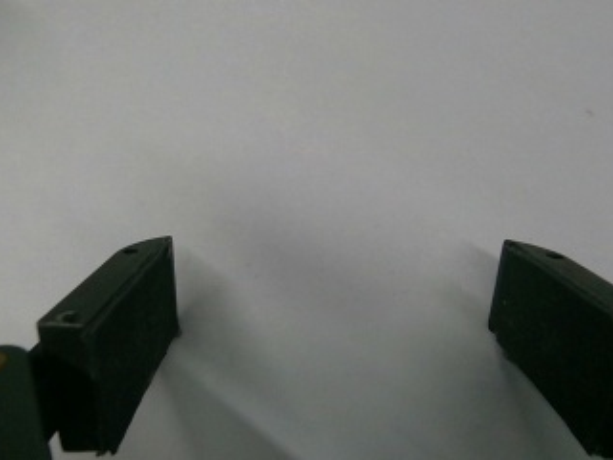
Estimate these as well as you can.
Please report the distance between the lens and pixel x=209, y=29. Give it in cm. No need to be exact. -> 16cm
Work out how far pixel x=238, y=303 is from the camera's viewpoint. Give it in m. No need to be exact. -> 0.11m
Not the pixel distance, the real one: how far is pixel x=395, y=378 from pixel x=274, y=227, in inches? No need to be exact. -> 2in
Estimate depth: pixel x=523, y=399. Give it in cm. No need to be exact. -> 10cm
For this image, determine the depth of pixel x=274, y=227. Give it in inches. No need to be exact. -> 5in
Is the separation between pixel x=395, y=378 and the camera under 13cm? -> yes
